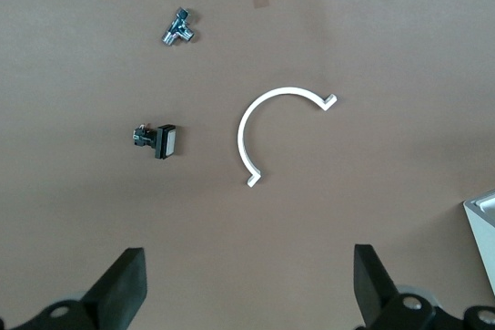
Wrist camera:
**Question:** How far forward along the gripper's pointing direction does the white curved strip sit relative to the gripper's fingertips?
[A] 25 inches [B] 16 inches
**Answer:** B

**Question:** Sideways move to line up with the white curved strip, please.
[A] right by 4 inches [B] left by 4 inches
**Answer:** A

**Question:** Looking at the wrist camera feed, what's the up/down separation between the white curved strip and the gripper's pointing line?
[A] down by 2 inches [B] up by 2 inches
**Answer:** B

